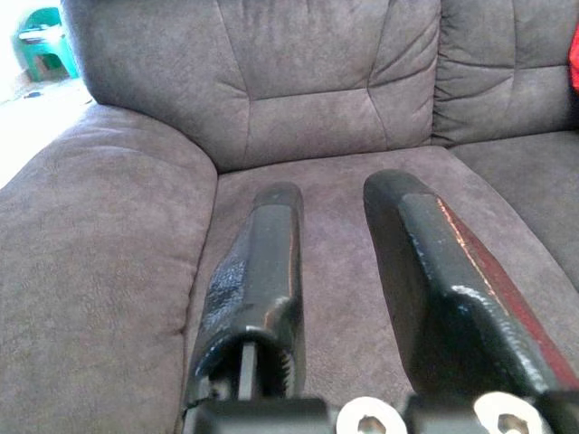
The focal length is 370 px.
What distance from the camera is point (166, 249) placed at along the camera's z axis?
443mm

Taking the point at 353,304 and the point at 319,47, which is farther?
the point at 319,47

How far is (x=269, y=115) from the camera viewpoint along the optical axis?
67.7 cm

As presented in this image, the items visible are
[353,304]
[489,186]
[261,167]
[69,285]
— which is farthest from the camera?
[261,167]

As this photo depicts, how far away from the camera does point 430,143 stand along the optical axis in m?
0.76

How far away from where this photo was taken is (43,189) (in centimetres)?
44.7

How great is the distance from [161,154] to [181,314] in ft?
0.95

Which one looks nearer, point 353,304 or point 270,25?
point 353,304

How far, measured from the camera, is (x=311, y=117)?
685 millimetres

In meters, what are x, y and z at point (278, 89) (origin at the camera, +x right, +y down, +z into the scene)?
(-0.020, -0.225, 0.668)

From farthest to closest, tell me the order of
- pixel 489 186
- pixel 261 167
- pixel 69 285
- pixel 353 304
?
pixel 261 167 → pixel 489 186 → pixel 353 304 → pixel 69 285

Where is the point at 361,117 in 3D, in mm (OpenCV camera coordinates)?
(138, -184, 699)

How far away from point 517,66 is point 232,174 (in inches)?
23.11

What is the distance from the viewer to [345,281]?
444 millimetres

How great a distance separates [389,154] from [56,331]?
60.0cm

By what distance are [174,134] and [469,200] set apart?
51.1 cm

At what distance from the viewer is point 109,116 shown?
652 mm

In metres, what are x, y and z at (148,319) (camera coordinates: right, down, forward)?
(-0.137, 0.104, 0.357)

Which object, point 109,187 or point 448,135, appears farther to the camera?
point 448,135

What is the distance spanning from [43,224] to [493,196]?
2.018 ft

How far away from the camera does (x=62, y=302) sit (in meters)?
0.32

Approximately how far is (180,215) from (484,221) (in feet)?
1.41

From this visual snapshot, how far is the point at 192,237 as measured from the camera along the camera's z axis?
1.646 ft
